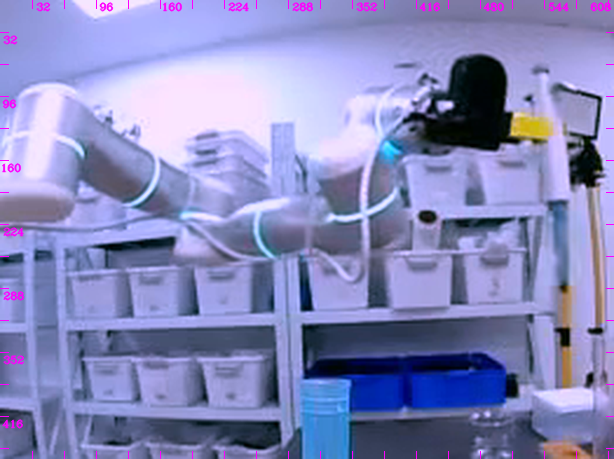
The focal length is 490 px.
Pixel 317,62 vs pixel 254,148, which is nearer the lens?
pixel 254,148
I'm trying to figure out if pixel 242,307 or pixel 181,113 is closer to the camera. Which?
pixel 242,307
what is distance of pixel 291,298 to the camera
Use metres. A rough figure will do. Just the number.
2.1
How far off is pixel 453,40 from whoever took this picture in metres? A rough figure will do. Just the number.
2.7
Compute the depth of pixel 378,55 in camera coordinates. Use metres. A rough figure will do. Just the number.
2.8
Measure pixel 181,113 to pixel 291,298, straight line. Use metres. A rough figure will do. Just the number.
1.5
